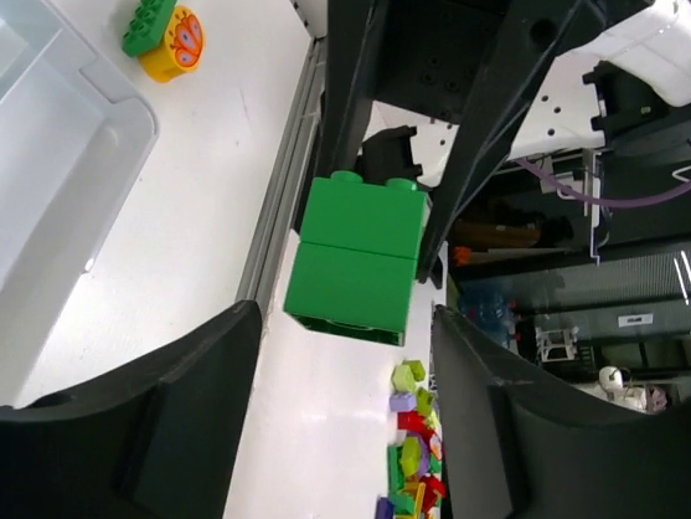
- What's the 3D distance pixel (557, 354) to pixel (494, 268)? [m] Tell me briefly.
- The segment joining pixel (557, 354) and pixel (494, 268) has a length of 1.11 m.
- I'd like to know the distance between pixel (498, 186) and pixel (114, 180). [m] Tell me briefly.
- Between pixel (498, 186) and pixel (114, 180), the distance is 4.16 m.
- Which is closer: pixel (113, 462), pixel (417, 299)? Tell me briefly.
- From the camera's viewpoint, the closer of pixel (113, 462) and pixel (417, 299) is pixel (113, 462).
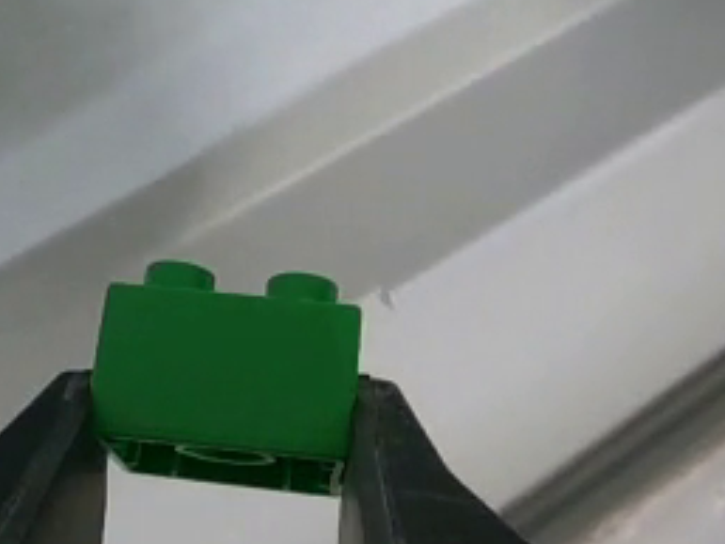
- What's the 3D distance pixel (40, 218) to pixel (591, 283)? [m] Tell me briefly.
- The segment joining pixel (40, 218) and pixel (591, 283) has a length of 0.18 m.
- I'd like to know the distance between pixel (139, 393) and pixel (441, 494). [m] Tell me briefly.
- Between pixel (139, 393) and pixel (441, 494), the distance is 0.04 m.
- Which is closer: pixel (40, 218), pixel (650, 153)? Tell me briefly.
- From the camera's viewpoint, the closer of pixel (40, 218) and pixel (650, 153) is pixel (40, 218).
